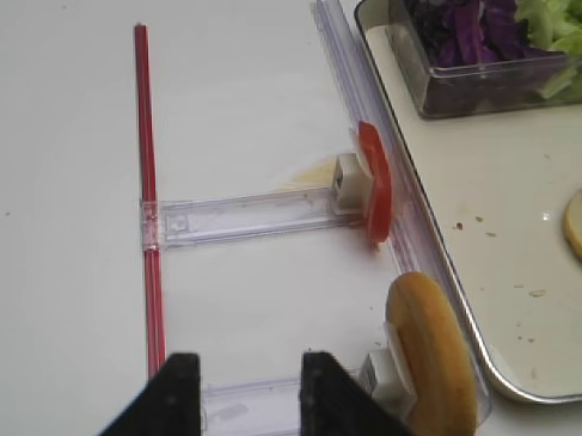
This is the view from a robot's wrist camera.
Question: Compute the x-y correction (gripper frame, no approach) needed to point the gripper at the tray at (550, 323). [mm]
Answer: 174 mm to the right, then 86 mm down

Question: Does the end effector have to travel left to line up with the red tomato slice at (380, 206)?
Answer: nope

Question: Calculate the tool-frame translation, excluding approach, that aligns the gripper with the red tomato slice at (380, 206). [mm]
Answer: 79 mm to the right, then 25 mm down

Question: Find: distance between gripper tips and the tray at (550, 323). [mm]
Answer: about 275 mm

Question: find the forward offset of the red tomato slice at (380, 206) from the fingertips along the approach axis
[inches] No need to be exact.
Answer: about 9 in

